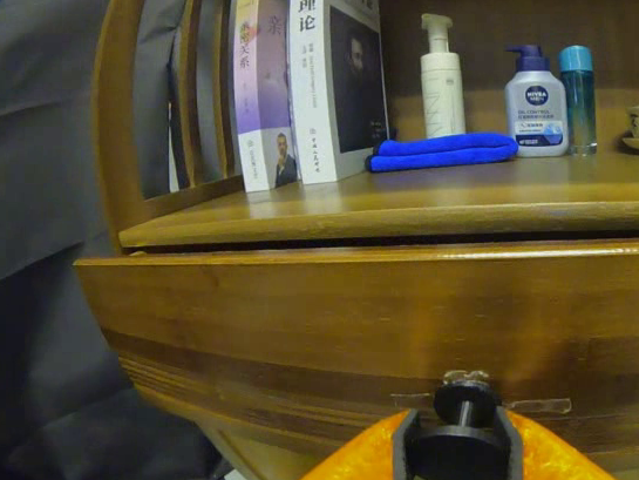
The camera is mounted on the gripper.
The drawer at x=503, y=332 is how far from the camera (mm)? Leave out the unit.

117

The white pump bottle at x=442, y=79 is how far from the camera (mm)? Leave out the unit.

357

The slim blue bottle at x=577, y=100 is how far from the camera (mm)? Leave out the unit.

303

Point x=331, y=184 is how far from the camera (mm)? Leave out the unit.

306

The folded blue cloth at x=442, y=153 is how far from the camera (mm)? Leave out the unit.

321

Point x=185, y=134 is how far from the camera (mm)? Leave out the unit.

355

